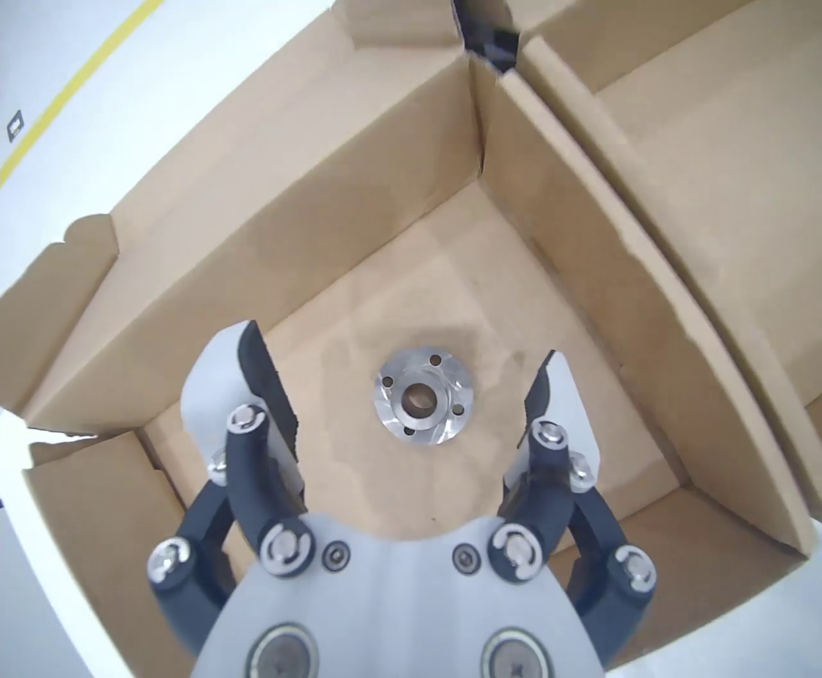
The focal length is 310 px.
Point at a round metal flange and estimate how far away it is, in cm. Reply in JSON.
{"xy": [422, 401], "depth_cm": 16.0}
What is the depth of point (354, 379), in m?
0.187
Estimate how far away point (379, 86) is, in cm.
12.6
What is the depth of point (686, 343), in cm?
10.0
